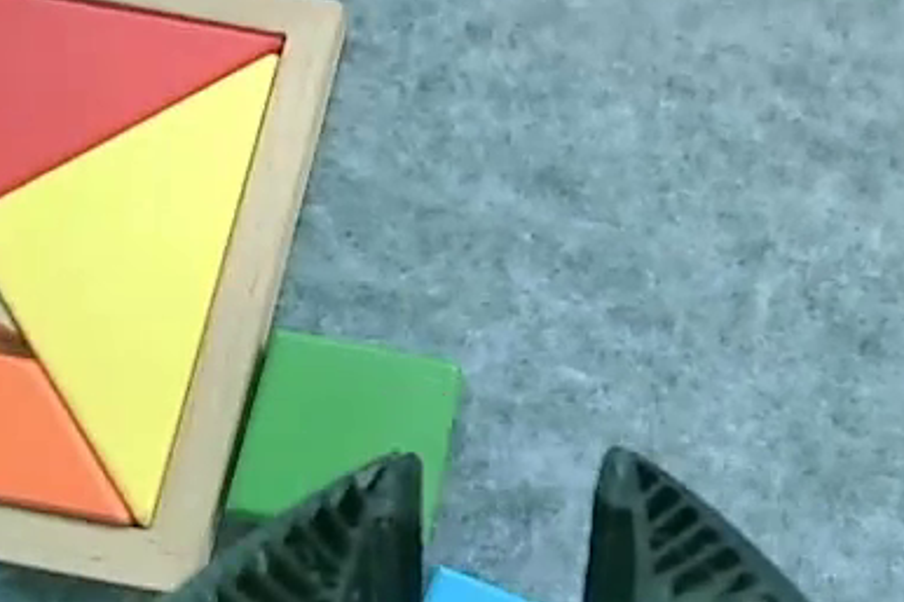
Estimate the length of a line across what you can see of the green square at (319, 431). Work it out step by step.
True size ≈ 3.6 cm
Endpoints: (249, 418), (445, 456)
Size in the image = √((445 − 249)² + (456 − 418)²) = 200 px
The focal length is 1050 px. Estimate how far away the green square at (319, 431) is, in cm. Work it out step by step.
Distance = focal length × true size ÷ size in the image = 1050 × 3.6 ÷ 200 = 18.9 cm
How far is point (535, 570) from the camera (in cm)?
19.1
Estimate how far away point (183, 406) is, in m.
0.189
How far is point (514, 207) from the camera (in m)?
0.214
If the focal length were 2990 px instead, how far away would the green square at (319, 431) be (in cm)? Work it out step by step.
Distance = focal length × true size ÷ size in the image = 2990 × 3.6 ÷ 200 = 53.8 cm
